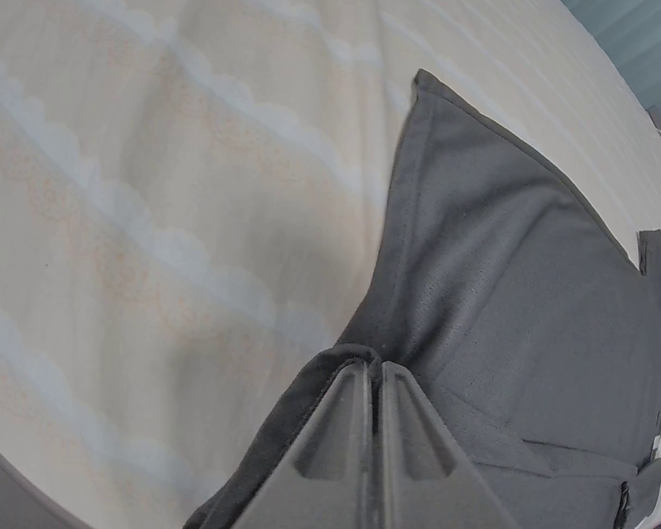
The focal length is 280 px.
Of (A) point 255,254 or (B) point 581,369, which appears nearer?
(A) point 255,254

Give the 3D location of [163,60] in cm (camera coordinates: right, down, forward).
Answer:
(-8.9, -9.8, 11.1)

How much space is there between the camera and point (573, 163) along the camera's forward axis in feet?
0.73

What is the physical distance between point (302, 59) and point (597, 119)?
1.602 feet

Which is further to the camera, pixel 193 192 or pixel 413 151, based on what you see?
pixel 413 151

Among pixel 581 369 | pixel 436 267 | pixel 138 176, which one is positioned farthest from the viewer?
pixel 581 369

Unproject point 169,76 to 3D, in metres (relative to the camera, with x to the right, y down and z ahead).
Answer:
(-0.083, -0.087, 0.112)

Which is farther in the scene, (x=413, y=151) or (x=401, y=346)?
(x=413, y=151)

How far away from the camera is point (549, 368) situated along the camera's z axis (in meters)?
0.16

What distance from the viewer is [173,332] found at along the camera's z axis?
10.3cm

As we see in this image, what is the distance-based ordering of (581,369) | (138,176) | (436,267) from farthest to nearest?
1. (581,369)
2. (436,267)
3. (138,176)

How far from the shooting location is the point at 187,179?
112 mm

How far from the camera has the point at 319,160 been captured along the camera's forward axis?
13.2cm

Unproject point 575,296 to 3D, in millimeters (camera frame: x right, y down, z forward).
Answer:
(194, 32, 177)

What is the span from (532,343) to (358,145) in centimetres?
16.5

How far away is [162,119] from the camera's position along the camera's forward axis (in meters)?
0.11

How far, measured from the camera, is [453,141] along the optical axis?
0.513 ft

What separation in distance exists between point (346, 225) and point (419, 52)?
15.8cm

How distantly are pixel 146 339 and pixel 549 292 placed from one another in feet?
0.77

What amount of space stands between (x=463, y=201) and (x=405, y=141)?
0.163 feet

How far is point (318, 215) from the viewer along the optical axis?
5.03 inches

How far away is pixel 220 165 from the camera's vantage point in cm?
11.7

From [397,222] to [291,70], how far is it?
0.334 ft
